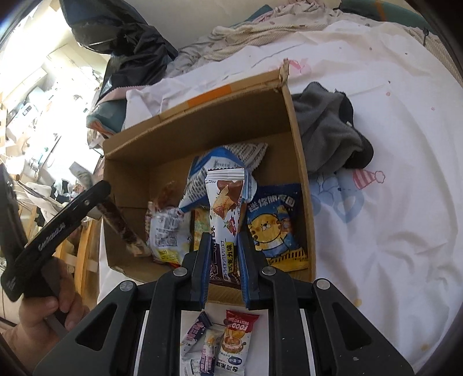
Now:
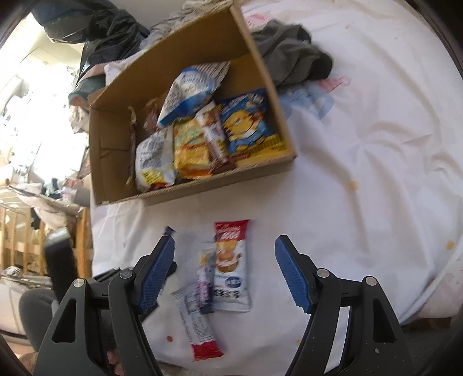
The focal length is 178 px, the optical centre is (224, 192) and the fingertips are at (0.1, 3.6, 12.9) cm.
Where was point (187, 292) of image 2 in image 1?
[193, 357]
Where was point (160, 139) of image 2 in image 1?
[177, 217]
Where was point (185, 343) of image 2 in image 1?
out of view
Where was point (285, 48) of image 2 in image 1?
[327, 131]
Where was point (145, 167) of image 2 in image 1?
[160, 245]
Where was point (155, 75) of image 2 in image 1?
[181, 141]
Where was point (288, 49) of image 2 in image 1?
[330, 133]
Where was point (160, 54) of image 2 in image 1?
[189, 124]
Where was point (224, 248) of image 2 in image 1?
[232, 335]
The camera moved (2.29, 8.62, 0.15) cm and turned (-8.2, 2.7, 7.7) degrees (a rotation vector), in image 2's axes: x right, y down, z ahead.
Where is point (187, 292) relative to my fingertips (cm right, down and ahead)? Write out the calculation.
Same point in image 1: (193, 357)
Lens distortion: too large to triangulate
Estimated depth ≈ 19.2 cm
Right of the camera ≈ -4.6 cm
Down from the camera ≈ 12.3 cm
From the fingertips = (right, down, depth) - fingertips = (-4.6, 12.3, 19.2) - (0.1, 3.6, 12.9) = (-4.7, 8.7, 6.3) cm
Between the fingers? no
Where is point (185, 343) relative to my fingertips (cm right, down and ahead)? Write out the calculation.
Same point in image 1: out of view, so can't triangulate
Estimated depth ≈ 17.3 cm
Right of the camera ≈ -5.3 cm
Down from the camera ≈ 20.6 cm
From the fingertips = (right, down, depth) - fingertips = (-5.3, 20.6, 17.3) - (0.1, 3.6, 12.9) = (-5.4, 17.0, 4.4) cm
Between the fingers? no
